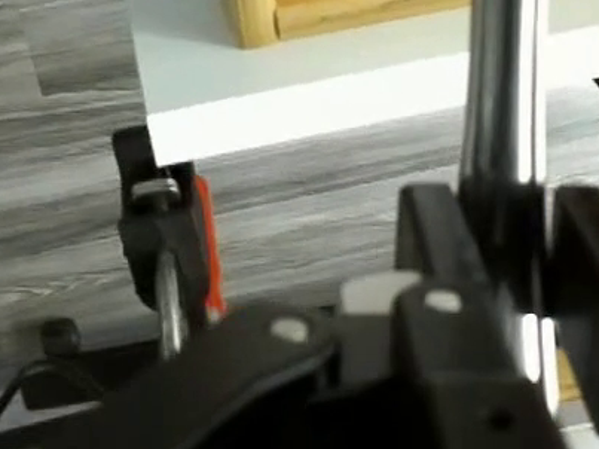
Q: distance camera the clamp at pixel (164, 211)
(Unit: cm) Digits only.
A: 33.9
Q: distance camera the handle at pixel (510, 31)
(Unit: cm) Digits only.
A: 16.1
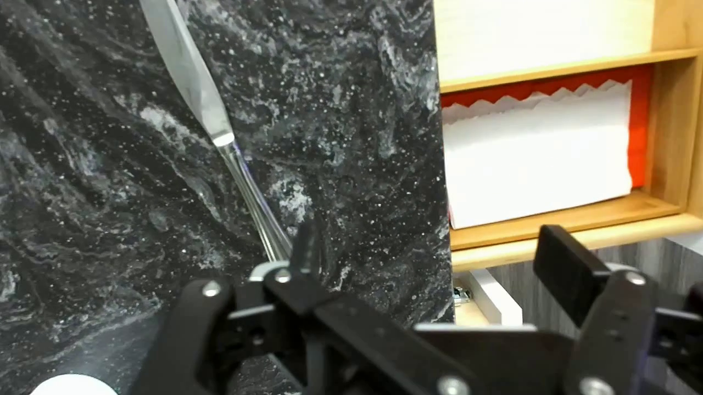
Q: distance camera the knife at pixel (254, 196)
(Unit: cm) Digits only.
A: 25.4
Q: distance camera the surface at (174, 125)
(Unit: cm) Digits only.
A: 24.1
